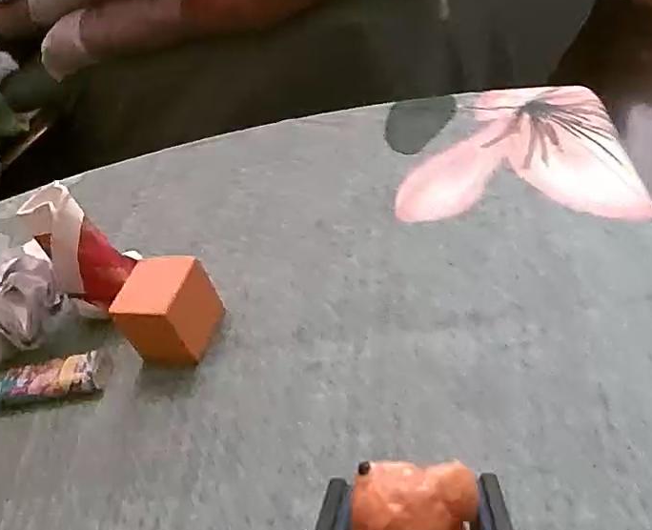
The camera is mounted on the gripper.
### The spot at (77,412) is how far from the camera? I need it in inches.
10.3 inches

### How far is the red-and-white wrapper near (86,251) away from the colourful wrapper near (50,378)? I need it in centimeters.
6.6 centimeters

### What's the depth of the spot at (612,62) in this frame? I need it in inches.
58.7 inches

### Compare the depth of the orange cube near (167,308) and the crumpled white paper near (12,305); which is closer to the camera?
the orange cube

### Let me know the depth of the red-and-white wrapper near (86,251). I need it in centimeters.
28.3 centimeters

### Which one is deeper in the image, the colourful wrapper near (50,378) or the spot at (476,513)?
the colourful wrapper near (50,378)

